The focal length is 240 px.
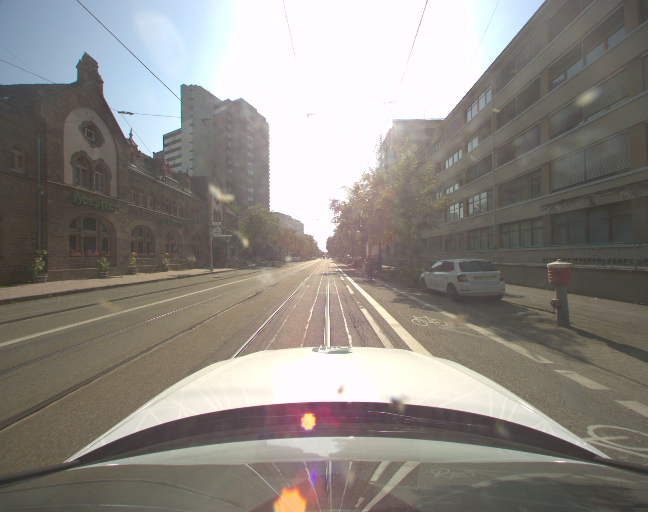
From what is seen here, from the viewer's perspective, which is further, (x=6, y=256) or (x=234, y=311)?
(x=6, y=256)

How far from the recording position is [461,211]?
33.3 metres

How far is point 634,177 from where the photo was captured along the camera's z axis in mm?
14089

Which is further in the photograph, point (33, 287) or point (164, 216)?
point (164, 216)

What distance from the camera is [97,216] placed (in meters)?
15.6

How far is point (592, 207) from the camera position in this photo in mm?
16555

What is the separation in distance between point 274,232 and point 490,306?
121 feet

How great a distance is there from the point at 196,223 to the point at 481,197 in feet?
109

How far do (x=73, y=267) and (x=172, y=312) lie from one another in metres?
12.5

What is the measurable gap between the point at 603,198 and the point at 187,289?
2585 cm

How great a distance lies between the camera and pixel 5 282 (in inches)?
445

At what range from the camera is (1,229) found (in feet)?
37.1

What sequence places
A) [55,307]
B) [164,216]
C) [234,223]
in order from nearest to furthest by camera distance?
[55,307], [164,216], [234,223]

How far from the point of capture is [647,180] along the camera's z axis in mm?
13568

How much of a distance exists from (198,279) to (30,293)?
29.1ft

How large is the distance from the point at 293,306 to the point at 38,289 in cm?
1176

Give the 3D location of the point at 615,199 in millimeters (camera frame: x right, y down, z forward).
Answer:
(17824, -3382, 15059)

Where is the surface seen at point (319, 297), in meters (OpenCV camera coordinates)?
(-0.36, 1.59, 9.18)

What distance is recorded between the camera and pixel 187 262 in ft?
85.4

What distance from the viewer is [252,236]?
4395 centimetres

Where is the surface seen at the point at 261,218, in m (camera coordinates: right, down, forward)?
(-11.23, -5.90, 40.47)

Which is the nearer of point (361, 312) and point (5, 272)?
point (361, 312)

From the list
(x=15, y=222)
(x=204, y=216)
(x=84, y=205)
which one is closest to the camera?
(x=15, y=222)
